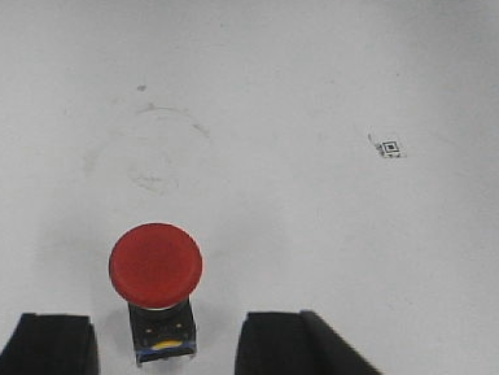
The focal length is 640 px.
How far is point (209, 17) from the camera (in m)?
0.459
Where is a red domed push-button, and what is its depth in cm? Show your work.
Pixel: (156, 264)
Opposite edges: (123, 297), (197, 283)
Size in pixels = √((197 − 123)² + (297 − 283)²) = 75 px
Actual size ≈ 3.0 cm
Distance from the camera = focal length × actual size ÷ size in pixels = 640 × 3.0 ÷ 75 = 25.6 cm
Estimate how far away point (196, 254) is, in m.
0.266
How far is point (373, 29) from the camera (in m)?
0.452
